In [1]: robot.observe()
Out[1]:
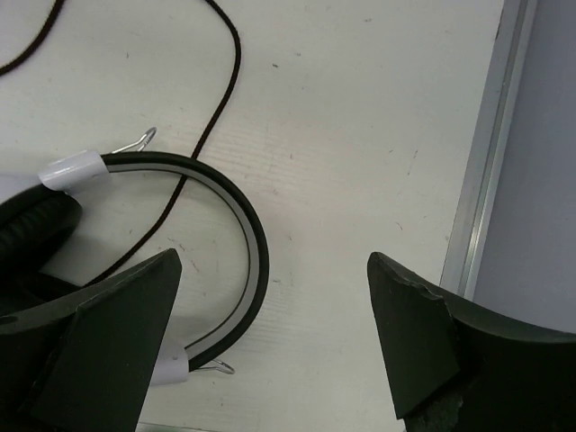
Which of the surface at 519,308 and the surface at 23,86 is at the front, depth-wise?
surface at 23,86

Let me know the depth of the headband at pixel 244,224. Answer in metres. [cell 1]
0.270

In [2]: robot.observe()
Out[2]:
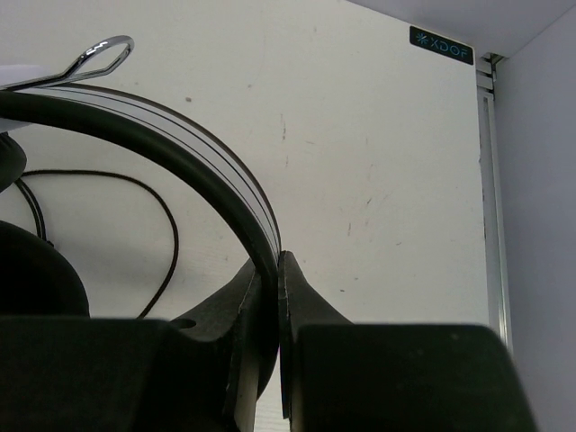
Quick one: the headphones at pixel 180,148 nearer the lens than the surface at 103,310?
yes

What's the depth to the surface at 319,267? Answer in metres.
0.380

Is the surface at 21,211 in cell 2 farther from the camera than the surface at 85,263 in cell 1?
yes

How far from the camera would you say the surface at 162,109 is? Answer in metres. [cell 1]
0.270

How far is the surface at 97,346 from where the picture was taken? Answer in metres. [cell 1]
0.084

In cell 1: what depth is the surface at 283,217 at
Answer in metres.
0.291

